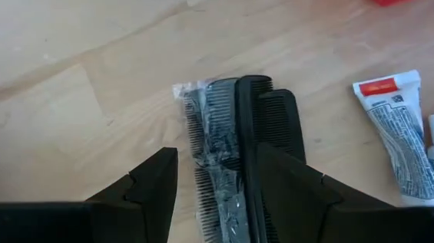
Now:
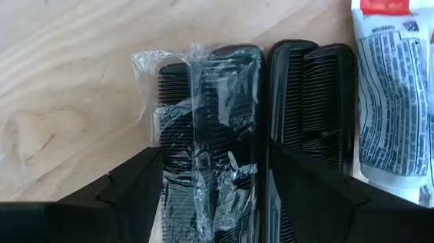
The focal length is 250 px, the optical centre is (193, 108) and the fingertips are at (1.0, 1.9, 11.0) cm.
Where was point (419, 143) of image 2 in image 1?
[428, 174]
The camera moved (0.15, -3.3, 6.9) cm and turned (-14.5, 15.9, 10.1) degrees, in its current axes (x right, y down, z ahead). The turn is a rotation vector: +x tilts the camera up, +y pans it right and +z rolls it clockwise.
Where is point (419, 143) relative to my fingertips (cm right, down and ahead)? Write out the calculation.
Same point in image 1: (428, 174)
Lens distortion: small
With the camera's turn undone = (428, 174) rotated by (14.5, -15.9, -10.1) degrees = (321, 75)
Disparity in x = 321 − 419 = -98 px
Pixels from centre = 321 − 193 = 128 px
Depth = (focal length × move right − pixels from centre × move ahead) / disparity = (250 × 0.15 − 128 × 6.9) / (-98) = (37.5 − 883.2) / (-98) = -845.7 / (-98) = 8.6 cm
Right of the camera = (x − centre x) × depth / focal length = (419 − 193) × 8.6 / 250 = 7.8 cm
Down from the camera = (y − centre y) × depth / focal length = (143 − 108) × 8.6 / 250 = 1.2 cm
From the fingertips = (right, down, depth) − fingertips = (7.8, 1.2, 8.6) − (1.0, 1.9, 11.0) = (6.8, -0.7, -2.4) cm
Is that point where the fingertips would close? no
